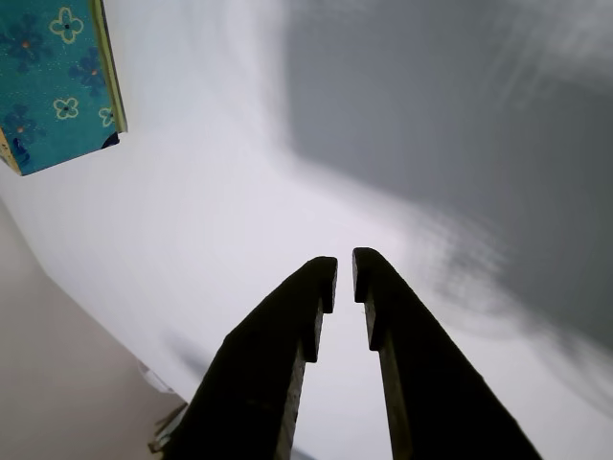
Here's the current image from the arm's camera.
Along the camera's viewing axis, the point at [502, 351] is 17 cm out.
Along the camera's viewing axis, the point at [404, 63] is 14 cm out.
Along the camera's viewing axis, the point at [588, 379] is 15 cm out.
